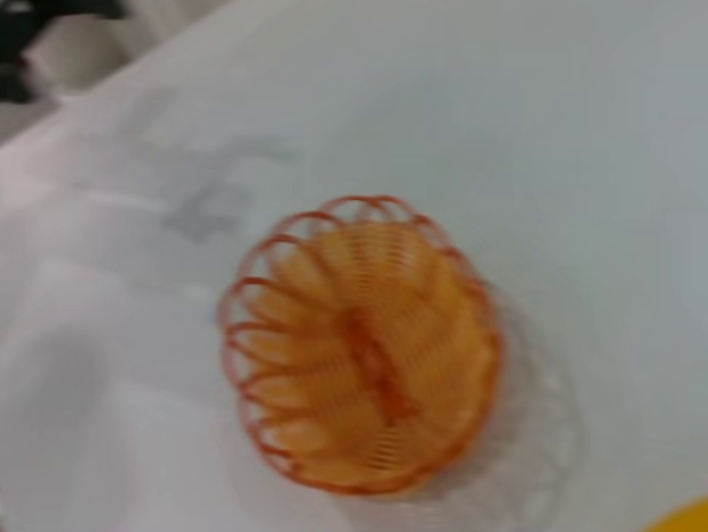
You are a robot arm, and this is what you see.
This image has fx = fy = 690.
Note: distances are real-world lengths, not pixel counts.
Please estimate how far the point at (105, 374) lies from the point at (273, 41). No need to be exact.
Answer: 368 millimeters
Please estimate how far the point at (398, 242) lies from the point at (388, 100). No need to be exact.
Answer: 191 millimeters
Please estimate how far the point at (324, 522) lies from the point at (293, 470). No need to be exact.
Answer: 29 millimeters
What's the range from the camera to the point at (398, 242)? No need to be exact.
Answer: 363 millimeters
